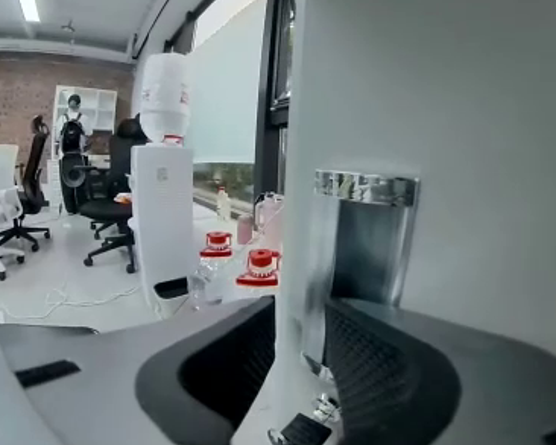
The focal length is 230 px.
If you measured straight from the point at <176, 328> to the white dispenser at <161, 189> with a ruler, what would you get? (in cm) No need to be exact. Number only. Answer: 117
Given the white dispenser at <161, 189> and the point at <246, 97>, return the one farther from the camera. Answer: point at <246, 97>
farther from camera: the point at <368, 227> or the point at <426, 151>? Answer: point at <368, 227>
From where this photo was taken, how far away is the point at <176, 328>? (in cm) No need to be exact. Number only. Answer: 8
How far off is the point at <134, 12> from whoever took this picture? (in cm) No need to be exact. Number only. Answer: 243
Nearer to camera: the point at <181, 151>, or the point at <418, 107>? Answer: point at <418, 107>
